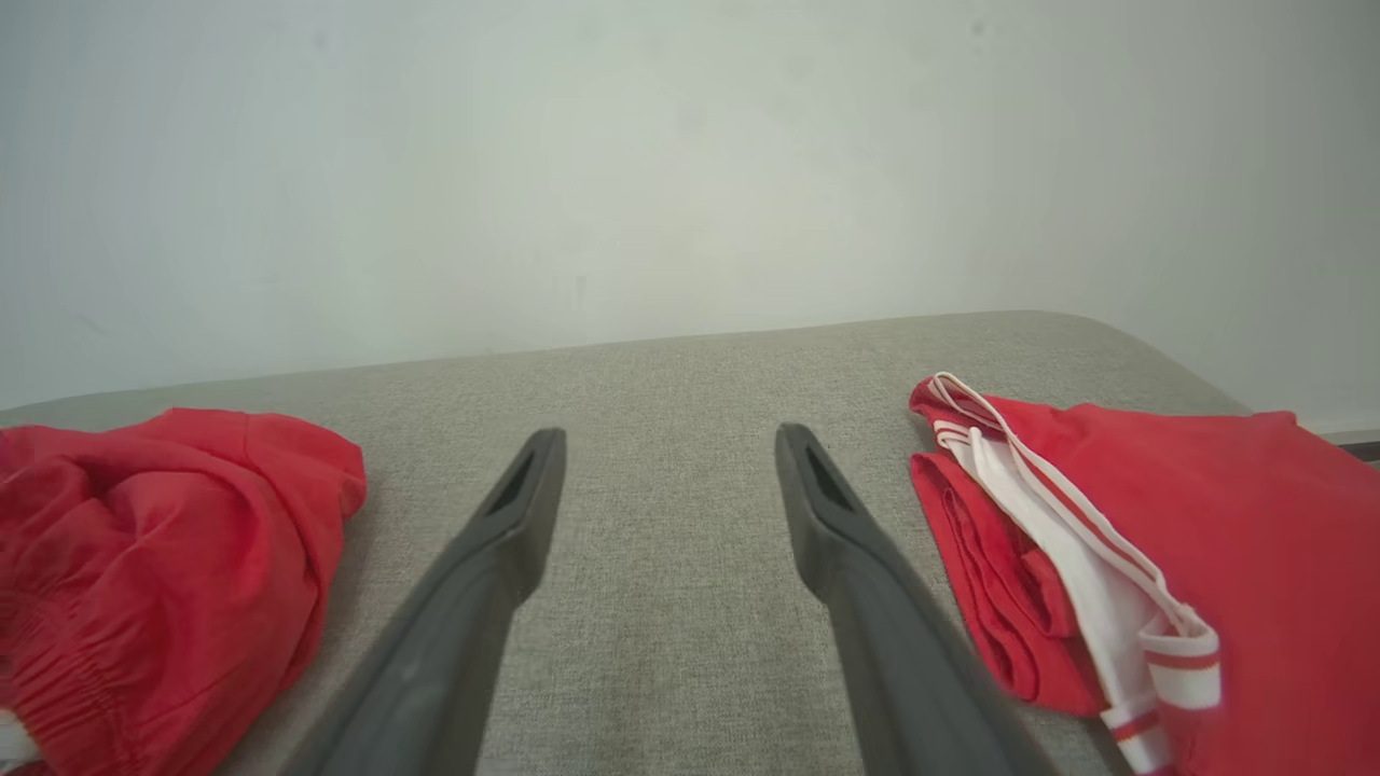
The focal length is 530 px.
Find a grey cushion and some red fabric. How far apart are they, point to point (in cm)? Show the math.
Grey cushion: pixel (673, 677), depth ≈ 17.4 cm
Red fabric: pixel (1004, 578), depth ≈ 18.6 cm
Offset in the image plane ≈ 12.1 cm
Depth offset = 18.6 − 17.4 = 1.2 cm
Distance = √(offset in the image plane² + depth offset²) = √(12.1² + 1.2²) = 12.2 cm
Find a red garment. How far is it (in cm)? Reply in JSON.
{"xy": [175, 513], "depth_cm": 15.4}
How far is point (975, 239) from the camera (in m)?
0.525
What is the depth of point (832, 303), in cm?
56.1
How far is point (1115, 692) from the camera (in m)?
0.147
